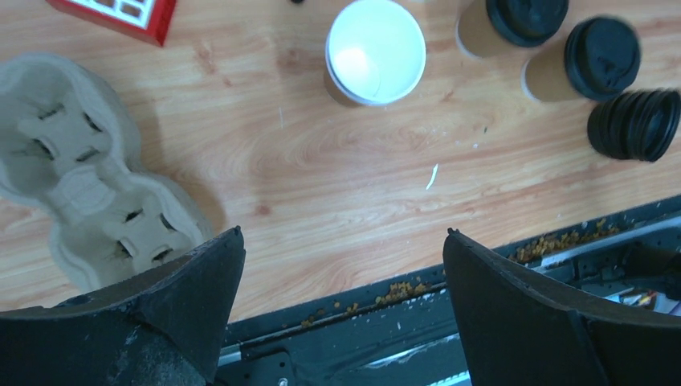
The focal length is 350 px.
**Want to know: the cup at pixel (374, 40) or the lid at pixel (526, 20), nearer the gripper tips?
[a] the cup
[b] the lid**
a

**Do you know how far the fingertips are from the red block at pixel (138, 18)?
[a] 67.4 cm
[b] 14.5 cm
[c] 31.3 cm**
c

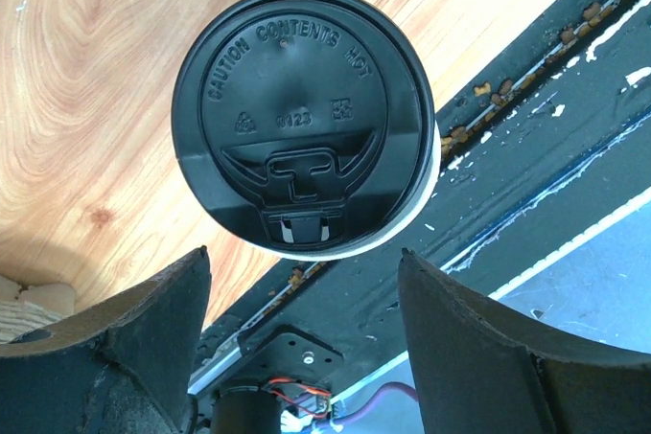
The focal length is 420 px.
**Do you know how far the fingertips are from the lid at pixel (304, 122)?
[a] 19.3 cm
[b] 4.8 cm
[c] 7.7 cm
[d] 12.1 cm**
b

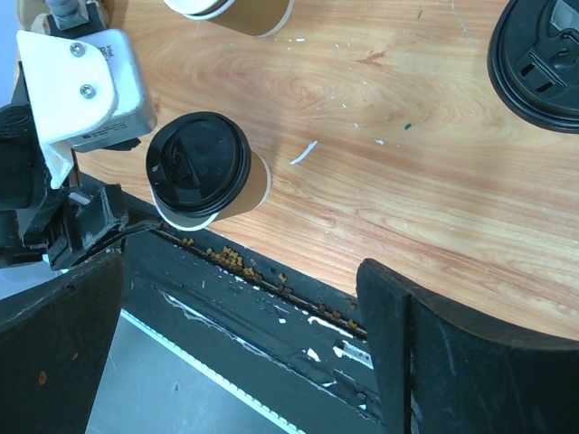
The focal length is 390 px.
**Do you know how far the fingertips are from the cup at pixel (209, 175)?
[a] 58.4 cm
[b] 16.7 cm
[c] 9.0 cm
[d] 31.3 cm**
b

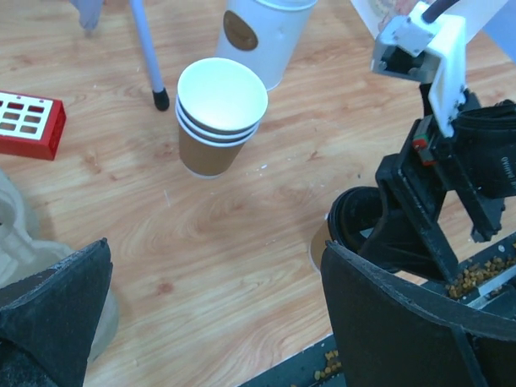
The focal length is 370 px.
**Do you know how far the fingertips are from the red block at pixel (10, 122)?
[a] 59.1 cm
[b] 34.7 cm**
b

